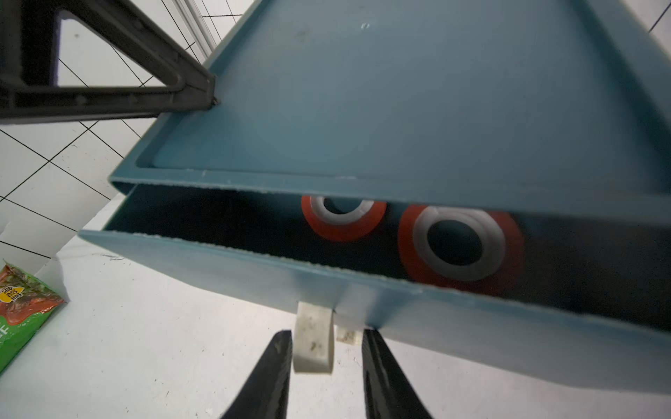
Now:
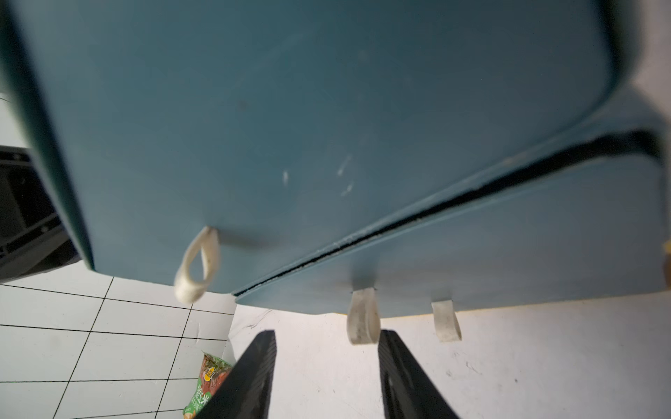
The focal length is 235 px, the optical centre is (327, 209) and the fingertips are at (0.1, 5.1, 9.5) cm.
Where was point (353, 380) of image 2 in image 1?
[249, 349]
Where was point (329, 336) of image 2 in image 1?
[234, 305]
